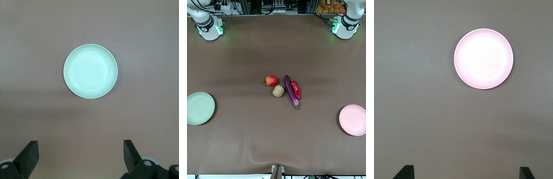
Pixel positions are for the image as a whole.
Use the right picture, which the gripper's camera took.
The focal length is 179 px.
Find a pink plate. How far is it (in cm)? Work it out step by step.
Pixel: (484, 58)
Endpoints: (483, 28), (483, 89)
Size in the image = 89 - 28 = 61 px
Actual size ≈ 19.9 cm
Distance = focal length · actual size / size in the image = 179 · 19.9 / 61 = 58.4 cm
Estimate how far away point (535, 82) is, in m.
0.632
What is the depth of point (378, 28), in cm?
61.3
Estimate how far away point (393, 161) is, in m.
0.670
